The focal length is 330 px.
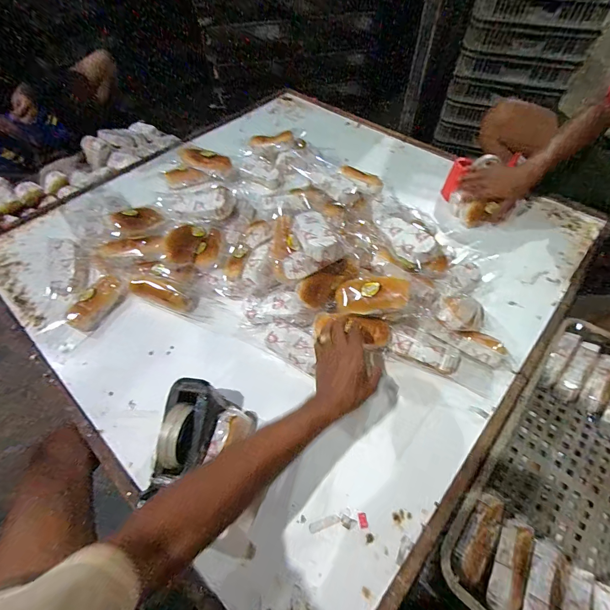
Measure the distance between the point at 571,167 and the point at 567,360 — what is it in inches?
23.01

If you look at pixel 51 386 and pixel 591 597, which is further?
pixel 51 386

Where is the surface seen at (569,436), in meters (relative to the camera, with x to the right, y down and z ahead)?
(0.530, 0.263, 0.664)

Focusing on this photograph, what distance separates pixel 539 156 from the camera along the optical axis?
80.9 centimetres

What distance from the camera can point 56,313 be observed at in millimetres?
728

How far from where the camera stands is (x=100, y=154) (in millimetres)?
1066

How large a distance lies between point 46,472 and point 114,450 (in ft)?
0.323

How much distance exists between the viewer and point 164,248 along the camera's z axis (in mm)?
737

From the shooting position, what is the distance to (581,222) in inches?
33.92

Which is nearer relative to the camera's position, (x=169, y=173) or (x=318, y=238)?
(x=318, y=238)

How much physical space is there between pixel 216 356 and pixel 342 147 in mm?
816

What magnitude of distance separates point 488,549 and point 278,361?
0.465 metres

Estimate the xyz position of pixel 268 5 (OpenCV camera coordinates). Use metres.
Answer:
(-0.136, -1.119, 1.234)

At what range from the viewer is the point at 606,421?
0.639 metres

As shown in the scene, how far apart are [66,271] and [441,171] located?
1.056m

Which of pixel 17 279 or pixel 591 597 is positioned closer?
pixel 591 597

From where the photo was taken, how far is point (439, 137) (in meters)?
1.404

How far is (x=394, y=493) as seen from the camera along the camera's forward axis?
0.535 metres

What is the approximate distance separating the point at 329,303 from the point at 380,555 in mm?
409

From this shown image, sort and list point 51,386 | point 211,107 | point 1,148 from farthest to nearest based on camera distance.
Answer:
point 211,107, point 1,148, point 51,386

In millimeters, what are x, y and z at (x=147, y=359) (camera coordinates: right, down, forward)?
(-321, 110, 672)

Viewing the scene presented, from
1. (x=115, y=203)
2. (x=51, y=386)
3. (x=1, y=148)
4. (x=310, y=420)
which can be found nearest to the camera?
(x=310, y=420)

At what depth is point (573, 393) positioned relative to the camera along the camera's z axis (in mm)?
665
